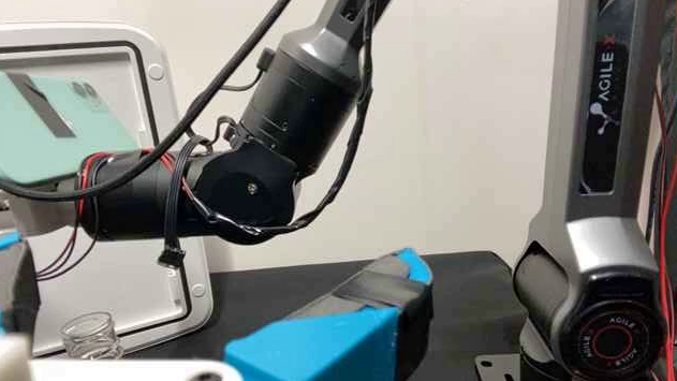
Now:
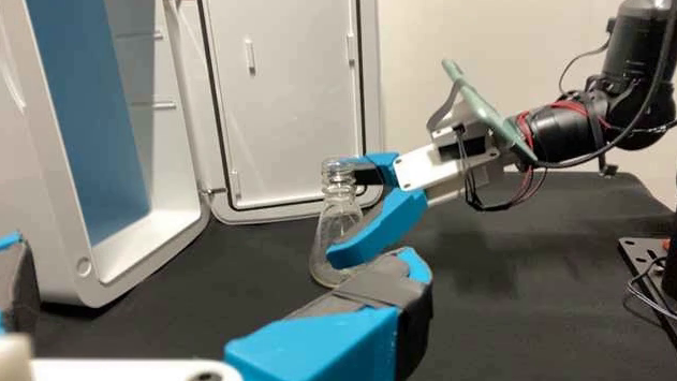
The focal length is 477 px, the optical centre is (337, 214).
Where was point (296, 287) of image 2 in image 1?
out of view
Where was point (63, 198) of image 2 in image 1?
out of view
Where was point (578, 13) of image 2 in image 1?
[414, 90]
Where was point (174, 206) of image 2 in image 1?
out of view
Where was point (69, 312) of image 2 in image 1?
out of view
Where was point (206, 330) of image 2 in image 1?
out of view
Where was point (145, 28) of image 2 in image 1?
out of view
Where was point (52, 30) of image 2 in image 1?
out of view
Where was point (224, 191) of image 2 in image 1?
out of view
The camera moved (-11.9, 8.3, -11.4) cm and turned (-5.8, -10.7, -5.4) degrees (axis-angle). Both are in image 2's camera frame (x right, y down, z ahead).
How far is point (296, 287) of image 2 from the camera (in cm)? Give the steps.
In image 1: out of view, so can't triangulate
Depth ≈ 52.7 cm
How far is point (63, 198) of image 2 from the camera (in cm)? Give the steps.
In image 1: out of view, so can't triangulate
Depth ≈ 46.1 cm
